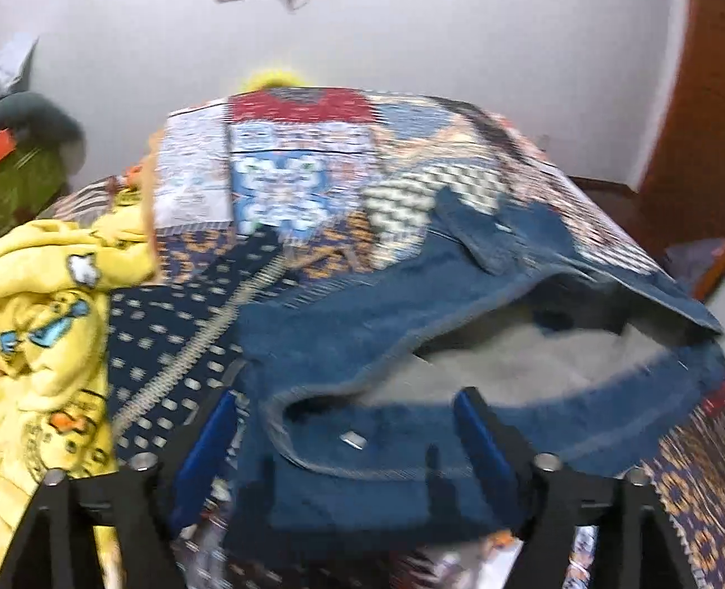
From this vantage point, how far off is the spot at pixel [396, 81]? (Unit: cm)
The spot at pixel [396, 81] appears at a camera distance of 112.9cm.
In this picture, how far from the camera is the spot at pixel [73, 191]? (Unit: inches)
Seen from the camera, the spot at pixel [73, 191] lies at a depth of 41.6in.
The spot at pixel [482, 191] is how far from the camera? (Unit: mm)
The spot at pixel [482, 191] appears at a camera distance of 410mm.
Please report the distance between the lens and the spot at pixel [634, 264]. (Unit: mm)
Along the camera's viewing axis, the spot at pixel [634, 264] is 392mm out.
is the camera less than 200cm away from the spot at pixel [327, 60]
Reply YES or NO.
YES.
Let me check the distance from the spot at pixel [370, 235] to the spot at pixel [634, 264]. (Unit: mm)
The real-world distance between the spot at pixel [370, 235] and the spot at pixel [634, 264] is approximately 398mm.
